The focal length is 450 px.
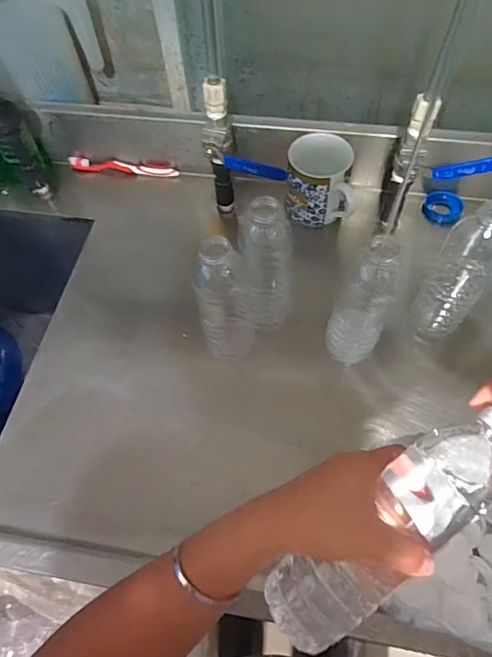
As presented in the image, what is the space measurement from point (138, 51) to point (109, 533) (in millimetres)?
724

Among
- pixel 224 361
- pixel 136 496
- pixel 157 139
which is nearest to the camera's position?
pixel 136 496

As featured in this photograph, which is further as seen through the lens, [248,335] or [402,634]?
[248,335]

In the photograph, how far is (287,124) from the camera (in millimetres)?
686

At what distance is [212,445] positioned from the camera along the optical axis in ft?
1.822

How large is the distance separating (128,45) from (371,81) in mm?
396

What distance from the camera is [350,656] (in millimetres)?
1150

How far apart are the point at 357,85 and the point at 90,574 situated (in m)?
0.745

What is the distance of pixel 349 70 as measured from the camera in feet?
2.218

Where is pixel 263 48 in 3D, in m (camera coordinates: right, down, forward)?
(0.025, -0.410, 0.664)

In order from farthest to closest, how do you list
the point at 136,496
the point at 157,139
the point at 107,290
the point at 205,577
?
the point at 157,139
the point at 107,290
the point at 136,496
the point at 205,577

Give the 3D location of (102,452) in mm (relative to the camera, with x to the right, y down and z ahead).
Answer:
(-171, 147, 538)

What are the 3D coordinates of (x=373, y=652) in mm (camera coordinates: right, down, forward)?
(325, 824, 1153)

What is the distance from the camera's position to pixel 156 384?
0.572 m

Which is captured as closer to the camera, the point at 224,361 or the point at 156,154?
the point at 224,361

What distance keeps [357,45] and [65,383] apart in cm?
61.9

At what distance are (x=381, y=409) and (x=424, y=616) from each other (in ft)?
0.736

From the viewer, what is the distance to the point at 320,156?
2.030 feet

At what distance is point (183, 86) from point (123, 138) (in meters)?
0.126

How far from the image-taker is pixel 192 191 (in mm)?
746

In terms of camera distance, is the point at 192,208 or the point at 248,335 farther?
the point at 192,208

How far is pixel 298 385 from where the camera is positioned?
596 mm

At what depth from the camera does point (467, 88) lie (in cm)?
67.3
